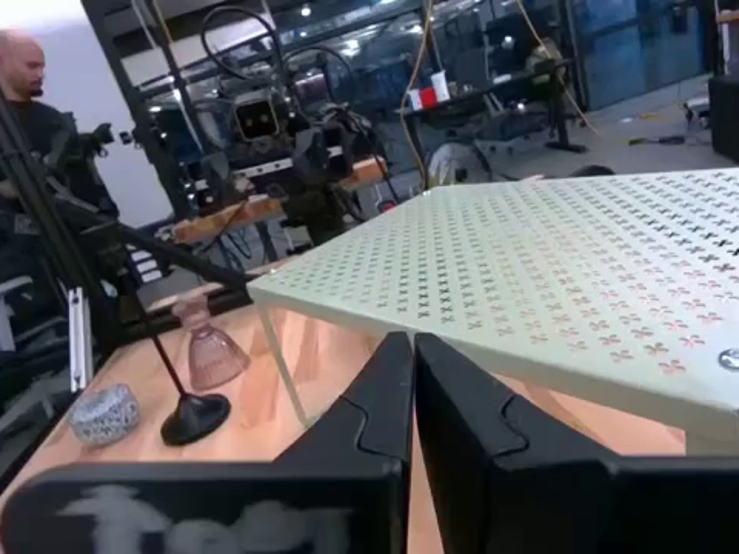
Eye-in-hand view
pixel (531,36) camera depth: 173.1 in.
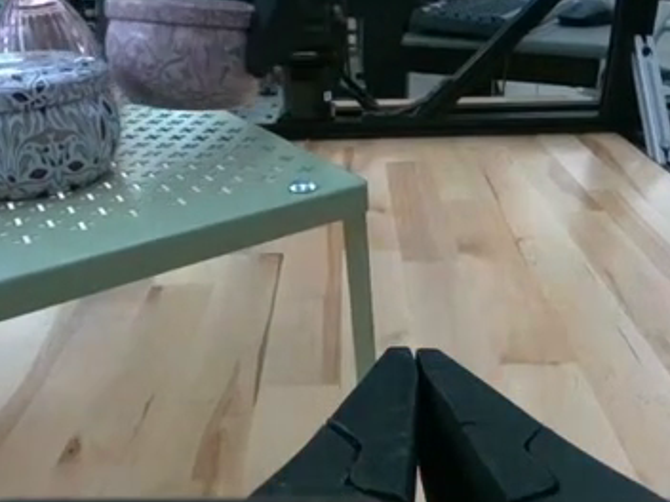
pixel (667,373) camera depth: 12.5 in.
